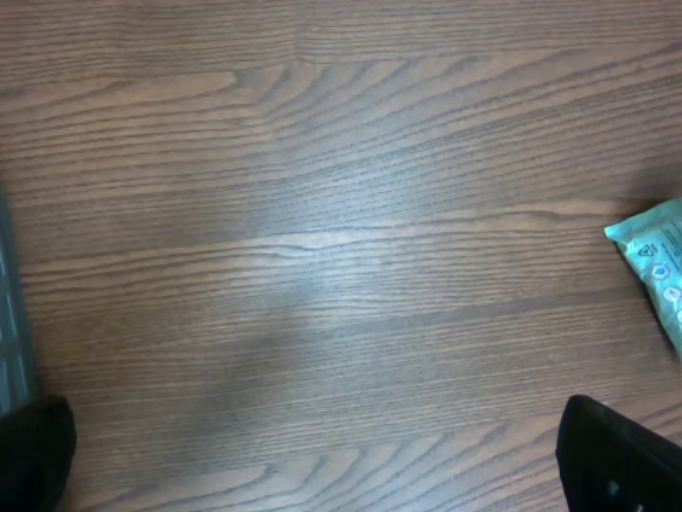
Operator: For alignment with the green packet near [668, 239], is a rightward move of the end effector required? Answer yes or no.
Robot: yes
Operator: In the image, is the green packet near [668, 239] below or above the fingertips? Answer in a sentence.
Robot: The green packet near [668, 239] appears above the fingertips in the image.
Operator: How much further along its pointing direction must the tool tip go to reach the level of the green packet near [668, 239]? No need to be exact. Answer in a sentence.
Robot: In the gripper's forward direction, the gap from the tips to the green packet near [668, 239] measures 0.25 m.
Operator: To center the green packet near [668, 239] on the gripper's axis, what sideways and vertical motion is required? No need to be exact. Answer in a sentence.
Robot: The alignment correction needed for the green packet near [668, 239] in the gripper frame is 0.28 m to the right and 0.07 m down.
